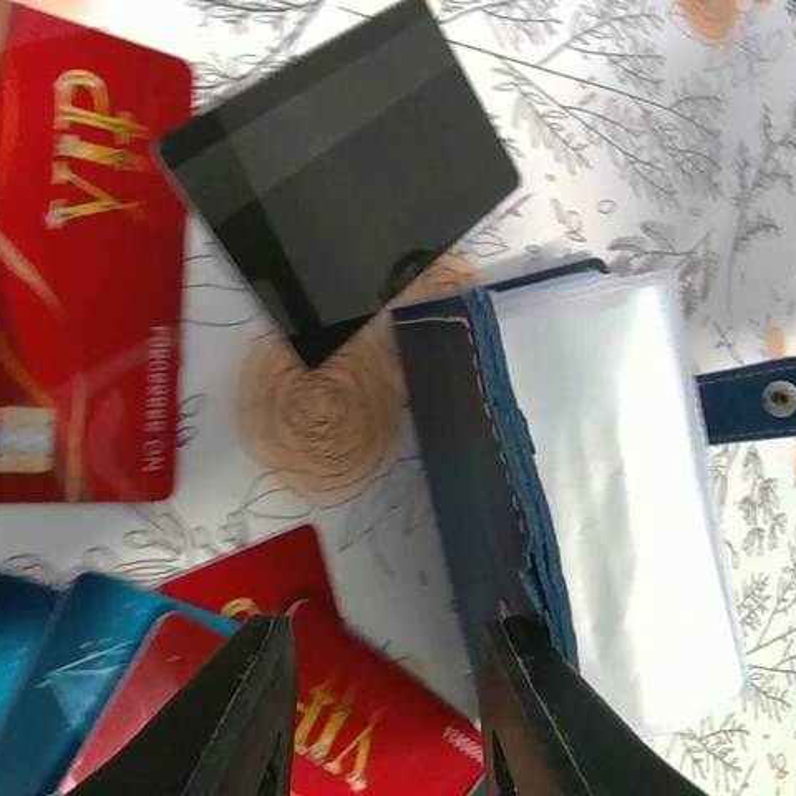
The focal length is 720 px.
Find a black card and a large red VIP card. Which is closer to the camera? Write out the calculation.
Black card: at (342, 169), depth: about 15.9 cm
Large red VIP card: at (10, 281), depth: about 12.0 cm
Comparison: 12.0 < 15.9
Closer to the camera: large red VIP card
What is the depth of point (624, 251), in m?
0.215
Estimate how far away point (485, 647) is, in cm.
9.2
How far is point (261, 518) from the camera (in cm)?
14.4
